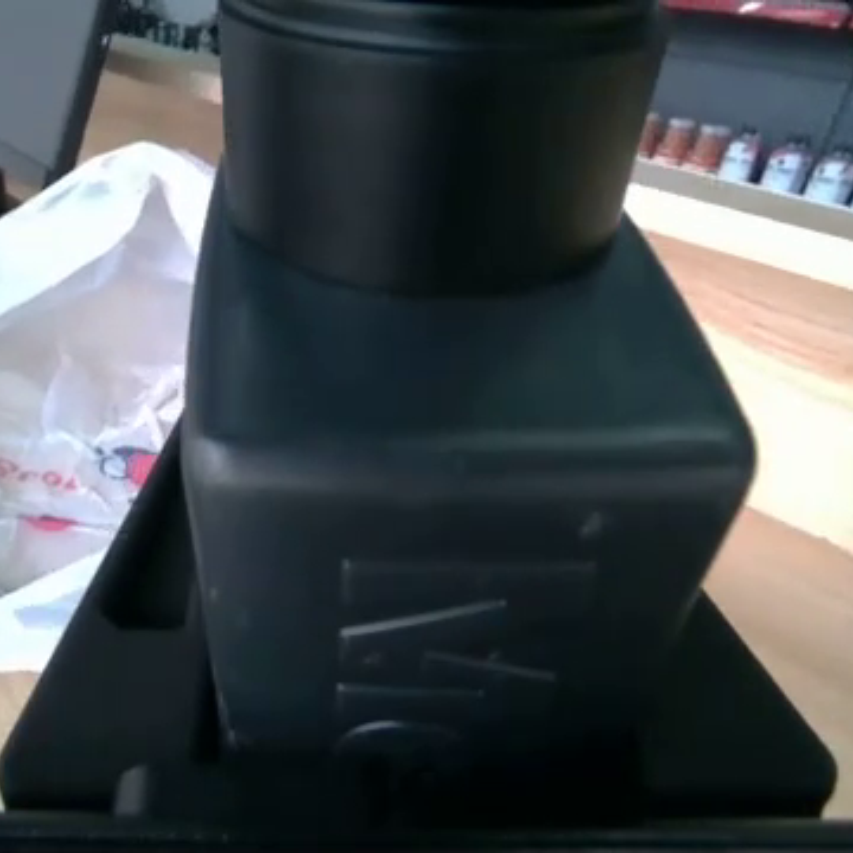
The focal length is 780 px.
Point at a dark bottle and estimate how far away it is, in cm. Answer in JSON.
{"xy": [467, 446], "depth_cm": 5.0}
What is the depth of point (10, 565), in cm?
31.2
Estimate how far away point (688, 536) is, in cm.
5.2
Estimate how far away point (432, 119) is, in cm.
5.1
